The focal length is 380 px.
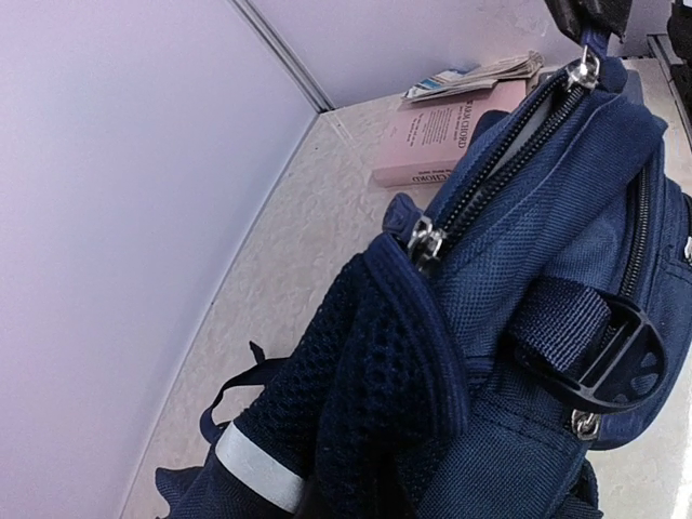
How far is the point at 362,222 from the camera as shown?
54.9 centimetres

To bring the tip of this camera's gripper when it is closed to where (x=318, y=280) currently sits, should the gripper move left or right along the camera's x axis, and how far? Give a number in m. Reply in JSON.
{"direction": "left", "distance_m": 0.041}

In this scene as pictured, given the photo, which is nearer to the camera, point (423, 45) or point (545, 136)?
point (545, 136)

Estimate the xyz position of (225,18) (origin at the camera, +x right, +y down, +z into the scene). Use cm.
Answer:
(-25.2, -50.0, 65.6)

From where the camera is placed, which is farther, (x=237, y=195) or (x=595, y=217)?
(x=237, y=195)

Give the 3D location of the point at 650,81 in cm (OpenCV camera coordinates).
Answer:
(44.2, -26.0, 39.0)

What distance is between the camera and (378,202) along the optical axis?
55.3cm

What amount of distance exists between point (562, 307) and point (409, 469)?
0.05 meters

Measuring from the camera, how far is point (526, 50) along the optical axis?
0.58 metres

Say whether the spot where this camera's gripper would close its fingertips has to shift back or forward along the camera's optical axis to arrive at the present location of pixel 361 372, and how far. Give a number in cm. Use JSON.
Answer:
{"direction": "back", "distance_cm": 2.0}

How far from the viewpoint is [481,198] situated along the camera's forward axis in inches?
3.32

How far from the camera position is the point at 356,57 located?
2.431 ft

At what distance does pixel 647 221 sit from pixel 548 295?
5.0cm

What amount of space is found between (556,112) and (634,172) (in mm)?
34

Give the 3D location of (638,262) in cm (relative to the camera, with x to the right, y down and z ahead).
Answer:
(8.8, 0.1, 9.3)

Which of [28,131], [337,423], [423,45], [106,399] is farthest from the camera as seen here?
[423,45]

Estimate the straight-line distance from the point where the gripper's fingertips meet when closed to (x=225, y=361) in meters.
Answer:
0.49

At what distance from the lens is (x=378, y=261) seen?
0.08 metres

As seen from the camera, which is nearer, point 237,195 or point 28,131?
point 28,131

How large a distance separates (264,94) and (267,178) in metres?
0.19

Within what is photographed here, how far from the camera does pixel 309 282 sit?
0.54m

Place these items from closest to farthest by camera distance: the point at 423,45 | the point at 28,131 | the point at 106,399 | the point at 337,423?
the point at 337,423 → the point at 28,131 → the point at 106,399 → the point at 423,45

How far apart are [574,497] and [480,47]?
73.6 centimetres

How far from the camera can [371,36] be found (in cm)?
68.0

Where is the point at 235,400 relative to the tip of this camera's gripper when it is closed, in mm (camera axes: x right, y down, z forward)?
(-152, 138, 383)

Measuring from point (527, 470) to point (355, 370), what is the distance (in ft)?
0.19

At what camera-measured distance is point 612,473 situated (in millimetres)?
220
